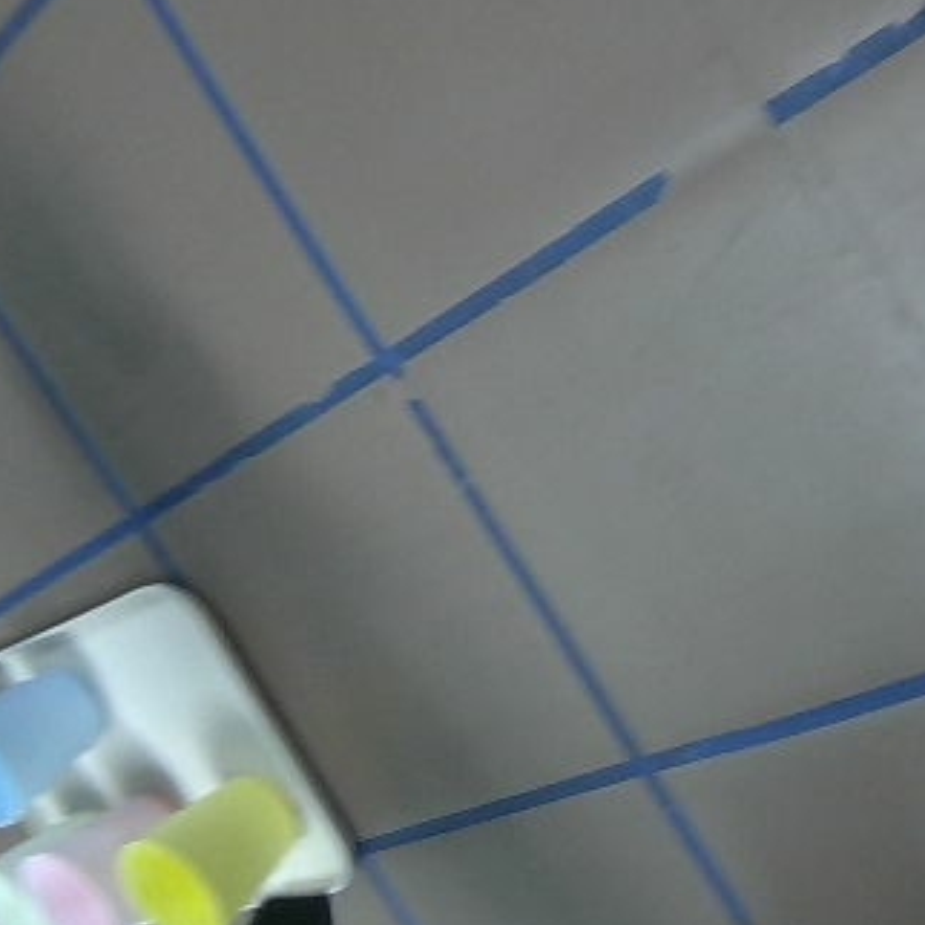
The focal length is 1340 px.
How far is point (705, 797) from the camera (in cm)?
66.4
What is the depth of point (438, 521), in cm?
67.5
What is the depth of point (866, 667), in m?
0.589
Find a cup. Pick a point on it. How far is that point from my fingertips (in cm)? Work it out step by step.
Where the fingertips would meet: at (733, 918), depth ≈ 16.0 cm
Cup: at (191, 874), depth ≈ 75.9 cm
Ahead = object depth − fingertip depth = 75.9 − 16.0 = 59.9 cm
Right of the fingertips ≈ -26.4 cm
Down from the fingertips ≈ 19.1 cm
Total distance = √(ahead² + right² + down²) = √(59.9² + (-26.4)² + 19.1²) = 68.2 cm
